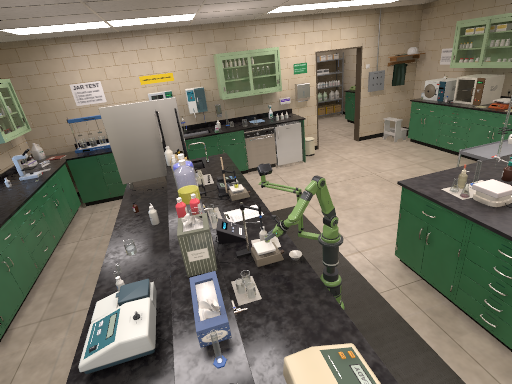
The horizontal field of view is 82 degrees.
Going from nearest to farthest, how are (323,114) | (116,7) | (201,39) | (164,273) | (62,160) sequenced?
(164,273) < (116,7) < (62,160) < (201,39) < (323,114)

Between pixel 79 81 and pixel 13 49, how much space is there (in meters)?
0.972

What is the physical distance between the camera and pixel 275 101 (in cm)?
620.4

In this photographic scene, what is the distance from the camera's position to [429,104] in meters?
5.903

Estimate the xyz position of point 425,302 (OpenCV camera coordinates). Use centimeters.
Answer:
(149.7, 97.6, 260.6)

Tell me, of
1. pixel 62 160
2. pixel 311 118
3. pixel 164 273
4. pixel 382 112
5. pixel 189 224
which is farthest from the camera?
pixel 382 112

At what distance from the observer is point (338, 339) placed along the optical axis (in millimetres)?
1332

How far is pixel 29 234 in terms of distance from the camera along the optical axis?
342.9cm

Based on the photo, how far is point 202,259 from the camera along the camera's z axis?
145.3cm

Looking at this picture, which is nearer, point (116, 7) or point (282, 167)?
point (116, 7)

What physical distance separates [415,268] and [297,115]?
4.069 m

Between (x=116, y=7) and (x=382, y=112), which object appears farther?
(x=382, y=112)

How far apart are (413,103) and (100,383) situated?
6978 millimetres

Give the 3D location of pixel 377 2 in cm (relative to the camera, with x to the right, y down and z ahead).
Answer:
(211.8, -330.4, 514.6)

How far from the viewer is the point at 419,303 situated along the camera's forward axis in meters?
2.604

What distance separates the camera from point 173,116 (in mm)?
3152

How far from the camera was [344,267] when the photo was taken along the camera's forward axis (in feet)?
10.257

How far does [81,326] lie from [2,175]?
2946 mm

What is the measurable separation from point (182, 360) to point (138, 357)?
401 millimetres

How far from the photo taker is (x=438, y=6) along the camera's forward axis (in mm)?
5993

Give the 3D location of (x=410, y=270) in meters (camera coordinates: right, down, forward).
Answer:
(1.563, 0.794, 2.985)

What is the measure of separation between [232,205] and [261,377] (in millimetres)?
1607
